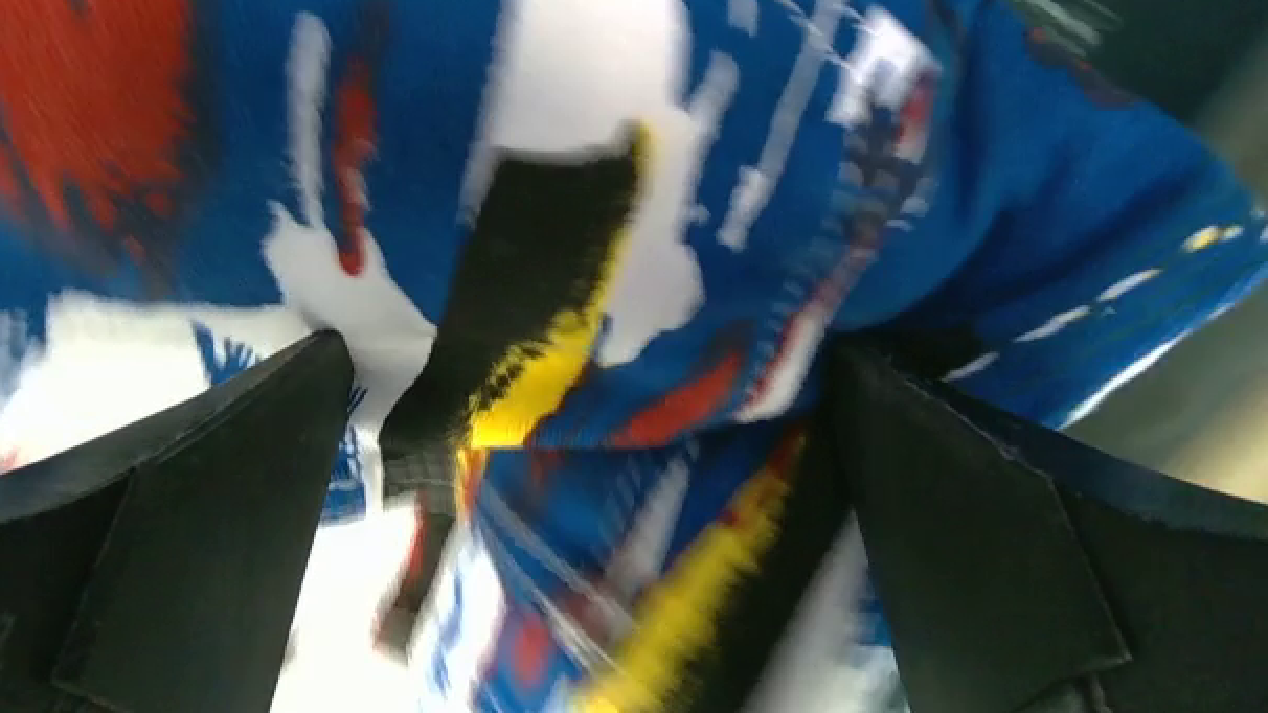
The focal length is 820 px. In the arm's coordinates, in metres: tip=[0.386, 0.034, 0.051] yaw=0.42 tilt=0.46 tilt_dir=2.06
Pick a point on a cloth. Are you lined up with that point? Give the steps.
Cloth: at (620, 57)
Spot straight below the gripper: (590, 357)
Error right in the picture ~ 0.004 m
Error up in the picture ~ 0.057 m
Picture right, in the arm's axes = (cos(yaw), sin(yaw)) = (cos(0.42), sin(0.42)) = (0.913, 0.408)
Picture up, in the arm's axes = (-sin(yaw), cos(yaw)) = (-0.408, 0.913)
Move = error right * picture right + error up * picture up = 0.004 * (0.913, 0.408) + 0.057 * (-0.408, 0.913) = (-0.020, 0.054) m
New position = tip + move = (0.386, 0.034) + (-0.020, 0.054) = (0.366, 0.088) m
Distance to move = sqrt((-0.020)**2 + 0.054**2) = 0.058 m
Lined up (within 0.02 m)? 0.058 >= 0.02, so no
